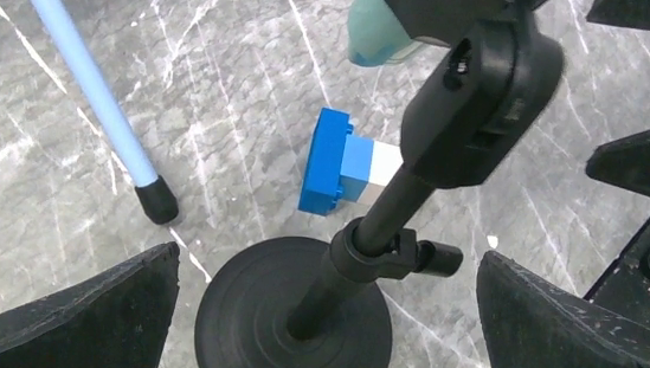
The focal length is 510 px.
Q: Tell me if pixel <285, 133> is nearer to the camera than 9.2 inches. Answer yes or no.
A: no
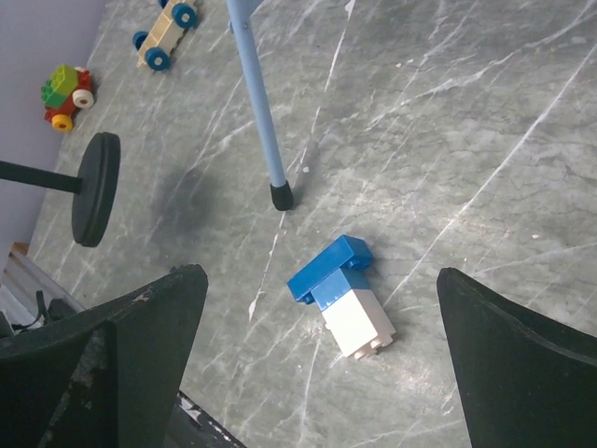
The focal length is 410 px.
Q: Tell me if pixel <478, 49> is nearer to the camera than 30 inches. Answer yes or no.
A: yes
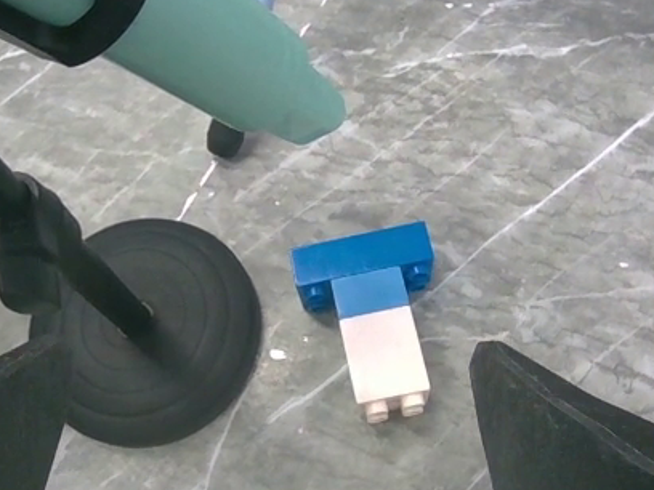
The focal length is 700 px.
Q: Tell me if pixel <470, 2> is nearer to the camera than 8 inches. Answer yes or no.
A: no
